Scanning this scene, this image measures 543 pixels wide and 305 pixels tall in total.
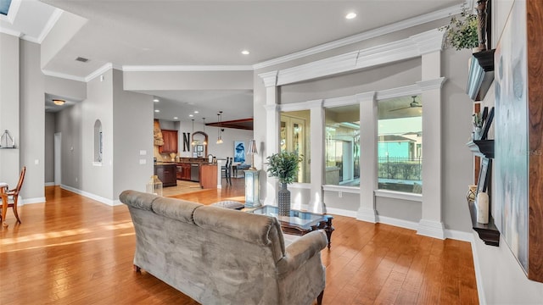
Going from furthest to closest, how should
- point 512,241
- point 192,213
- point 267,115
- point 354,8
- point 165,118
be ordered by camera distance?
point 165,118
point 267,115
point 354,8
point 192,213
point 512,241

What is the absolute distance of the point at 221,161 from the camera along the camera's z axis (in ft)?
30.5

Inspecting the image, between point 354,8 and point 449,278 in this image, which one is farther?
point 354,8

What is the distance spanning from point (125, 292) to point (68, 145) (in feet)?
27.3

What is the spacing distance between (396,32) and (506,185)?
382cm

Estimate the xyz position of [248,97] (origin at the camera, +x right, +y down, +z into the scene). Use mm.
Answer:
(-714, -1674, 7852)

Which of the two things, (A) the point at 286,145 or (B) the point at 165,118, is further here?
(B) the point at 165,118

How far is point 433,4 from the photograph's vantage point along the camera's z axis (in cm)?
361

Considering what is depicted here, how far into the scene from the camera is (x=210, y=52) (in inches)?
210

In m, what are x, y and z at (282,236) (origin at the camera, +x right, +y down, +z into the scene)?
(0.07, 0.53, 1.62)

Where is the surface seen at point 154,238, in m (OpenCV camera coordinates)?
(-1.08, 0.80, 2.38)

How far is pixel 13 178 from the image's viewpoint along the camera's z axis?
19.3 feet

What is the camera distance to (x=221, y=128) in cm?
1484

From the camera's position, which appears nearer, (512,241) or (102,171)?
(512,241)

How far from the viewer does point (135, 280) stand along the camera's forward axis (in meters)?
2.57

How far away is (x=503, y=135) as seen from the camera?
1237 mm

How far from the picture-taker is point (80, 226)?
172 inches

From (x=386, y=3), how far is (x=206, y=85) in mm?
4242

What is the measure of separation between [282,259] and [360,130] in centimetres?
369

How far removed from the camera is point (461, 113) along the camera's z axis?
3.65 metres

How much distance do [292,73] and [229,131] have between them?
404 inches

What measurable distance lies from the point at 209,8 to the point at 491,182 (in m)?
3.84

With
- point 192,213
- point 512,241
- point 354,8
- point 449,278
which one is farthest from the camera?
point 354,8
